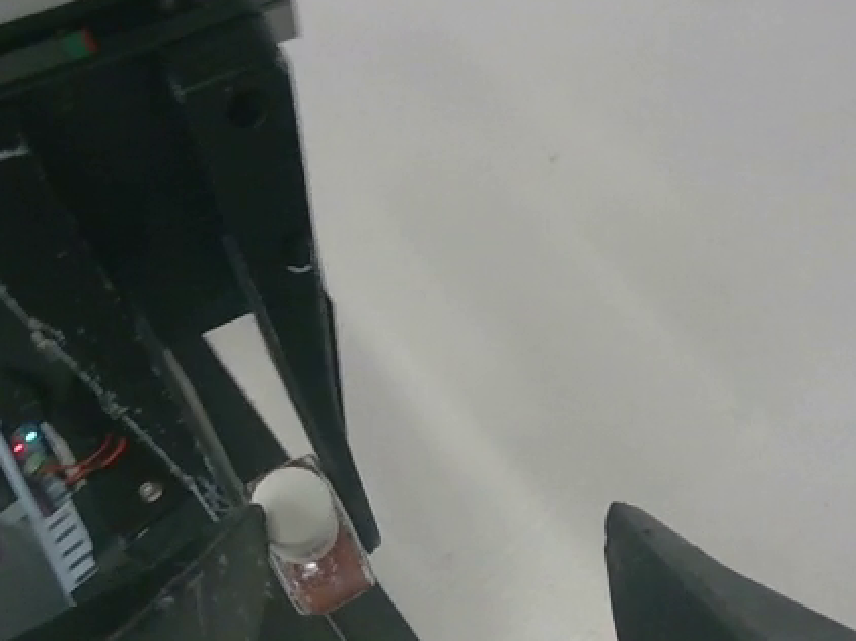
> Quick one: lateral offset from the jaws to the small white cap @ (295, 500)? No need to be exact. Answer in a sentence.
Centering the tool tip on the small white cap @ (295, 500) calls for a sideways translation of 0.03m to the left.
